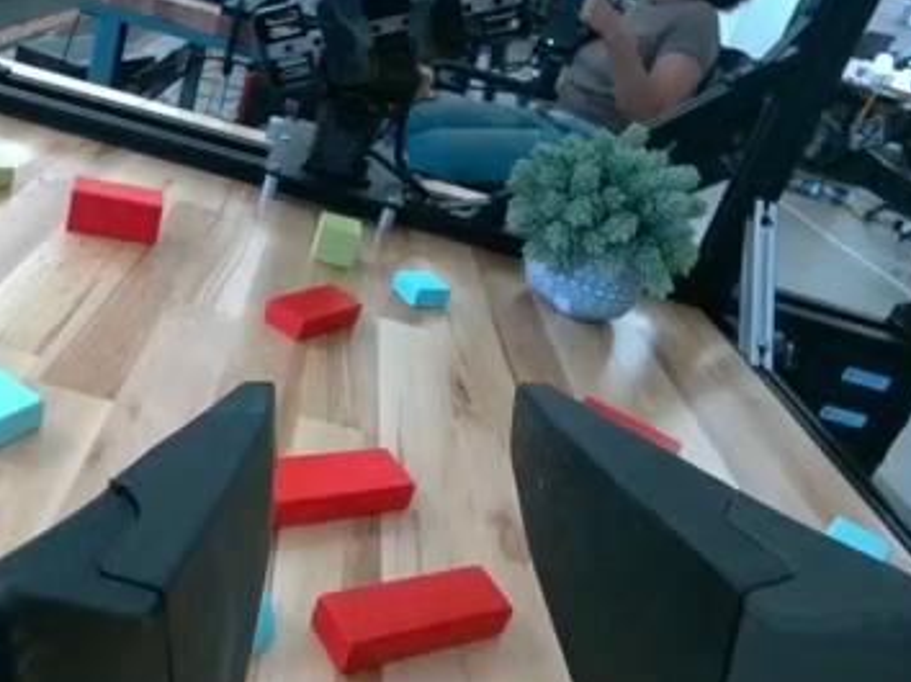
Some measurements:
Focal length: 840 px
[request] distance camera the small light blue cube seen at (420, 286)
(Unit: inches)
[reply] 23.4 in
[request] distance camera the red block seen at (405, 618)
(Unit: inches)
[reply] 11.8 in
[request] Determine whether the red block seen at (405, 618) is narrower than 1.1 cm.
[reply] No
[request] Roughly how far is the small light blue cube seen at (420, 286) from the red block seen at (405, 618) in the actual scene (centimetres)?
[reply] 31.7 cm
